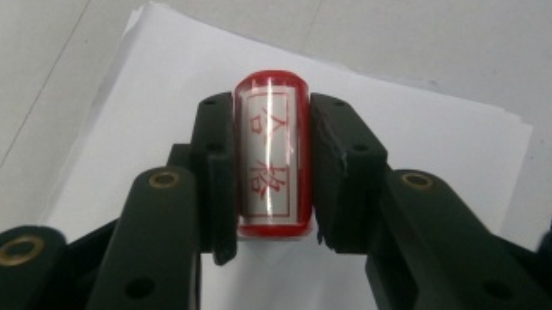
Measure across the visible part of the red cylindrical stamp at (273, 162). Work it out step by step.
Actual size: about 4.7 cm
Opposite edges: (270, 70), (276, 236)
Size in the image = sqrt((276 - 270)^2 + (236 - 70)^2) = 166 px
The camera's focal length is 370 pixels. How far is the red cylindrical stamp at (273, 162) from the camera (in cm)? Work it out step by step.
Depth = focal length * actual size / size in the image = 370 * 4.7 / 166 = 10.5 cm
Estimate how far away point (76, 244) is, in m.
0.073
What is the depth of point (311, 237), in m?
0.133
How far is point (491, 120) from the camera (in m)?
0.137
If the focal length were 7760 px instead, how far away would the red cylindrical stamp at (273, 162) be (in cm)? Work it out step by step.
Depth = focal length * actual size / size in the image = 7760 * 4.7 / 166 = 219.7 cm
